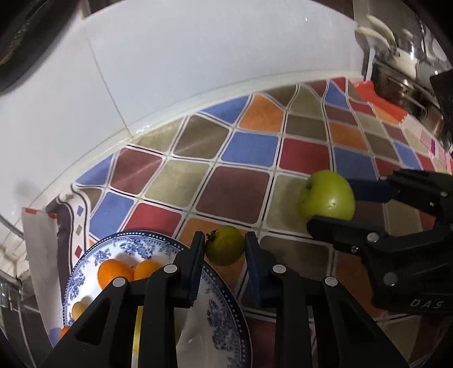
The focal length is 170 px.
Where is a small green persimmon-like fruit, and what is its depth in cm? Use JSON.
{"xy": [225, 245], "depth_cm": 11.6}
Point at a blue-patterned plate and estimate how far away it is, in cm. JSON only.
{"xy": [226, 320], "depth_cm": 10.7}
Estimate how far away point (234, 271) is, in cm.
14.1
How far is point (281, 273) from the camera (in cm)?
7.6
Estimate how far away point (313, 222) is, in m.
0.106
